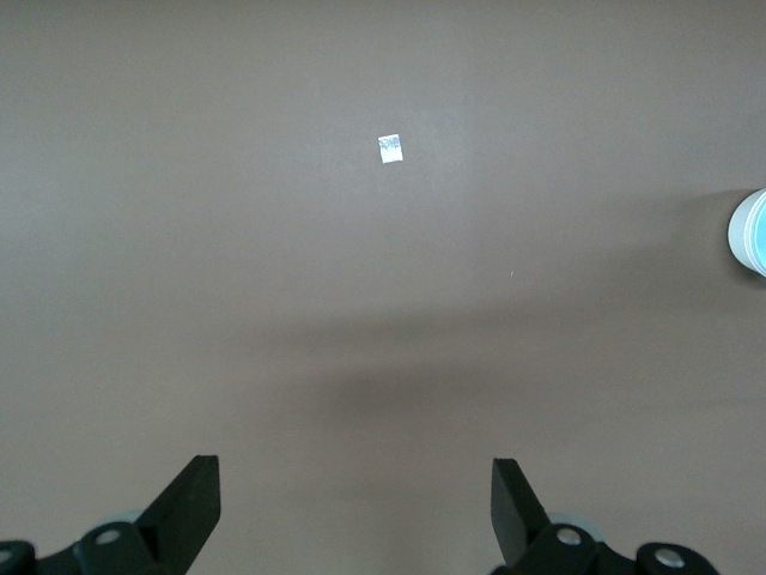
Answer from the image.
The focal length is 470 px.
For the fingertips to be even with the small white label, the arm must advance 397 mm.
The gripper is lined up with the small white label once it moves 13 mm right and 202 mm up.
